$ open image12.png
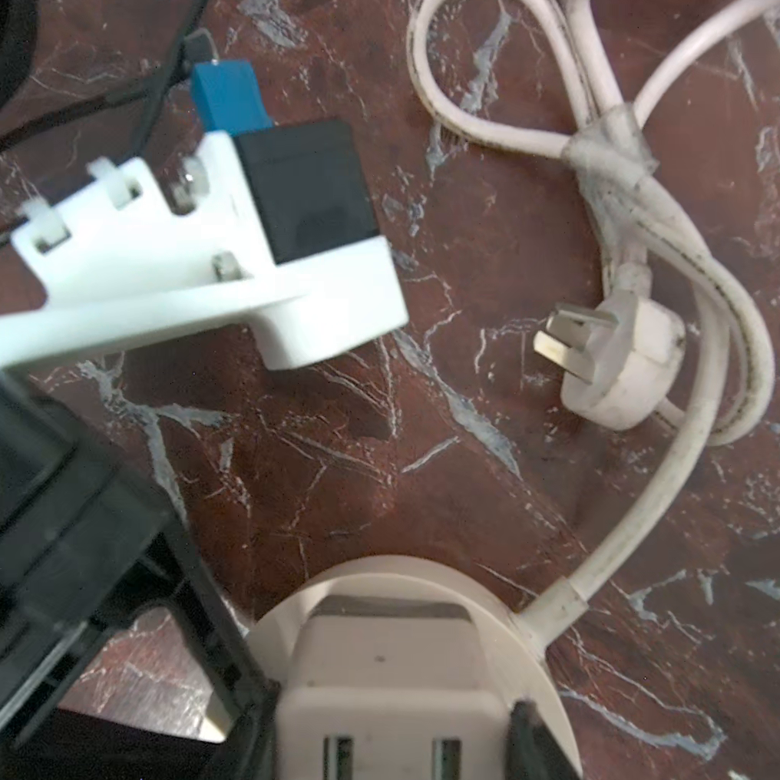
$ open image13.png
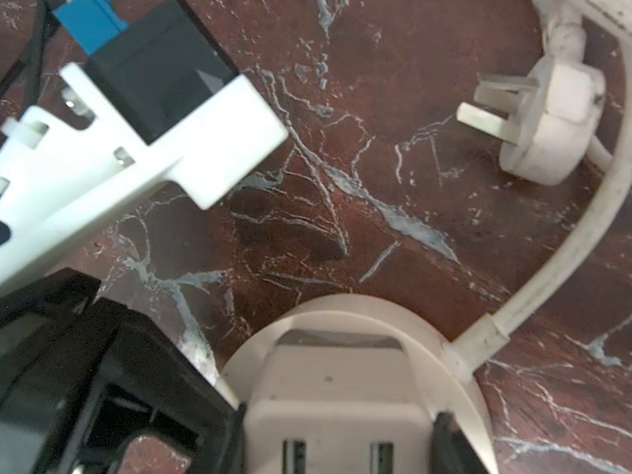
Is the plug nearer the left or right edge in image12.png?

right

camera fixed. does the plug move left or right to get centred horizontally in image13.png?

left

